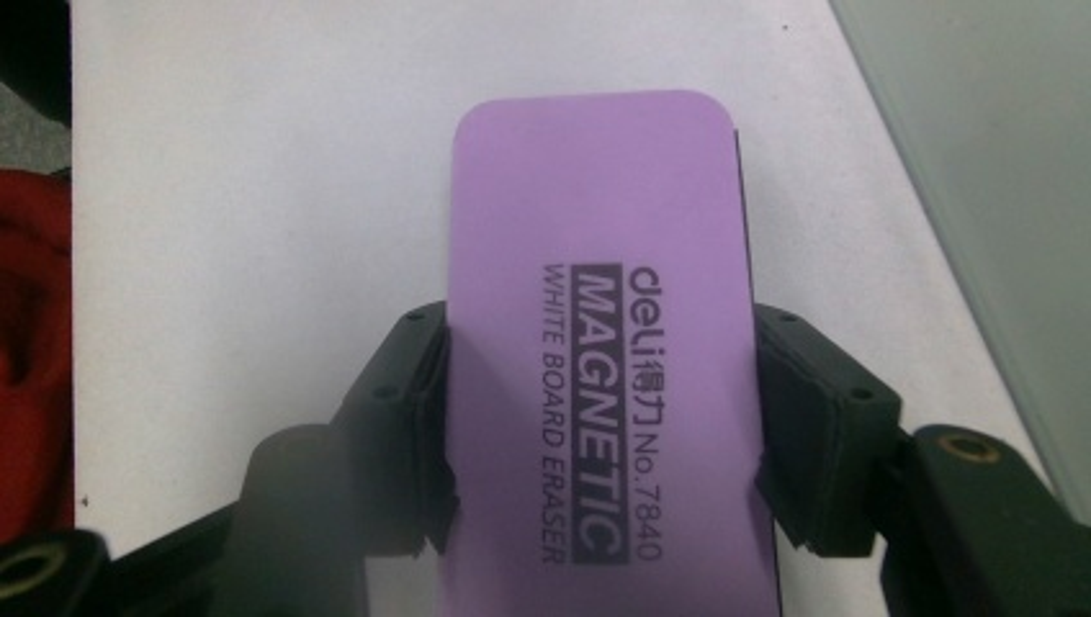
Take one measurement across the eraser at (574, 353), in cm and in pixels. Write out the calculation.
Physical span ≈ 4.2 cm
Opposite edges: (451, 353), (752, 353)
Span in the image = 752 - 451 = 301 px
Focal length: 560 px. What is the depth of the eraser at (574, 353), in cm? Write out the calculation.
Distance = focal length · physical span / span in the image = 560 · 4.2 / 301 = 7.8 cm
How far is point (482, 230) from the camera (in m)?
0.084
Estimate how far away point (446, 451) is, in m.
0.076
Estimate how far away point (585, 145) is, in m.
0.085
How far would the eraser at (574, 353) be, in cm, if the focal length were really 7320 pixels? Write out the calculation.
Distance = focal length · physical span / span in the image = 7320 · 4.2 / 301 = 102.1 cm
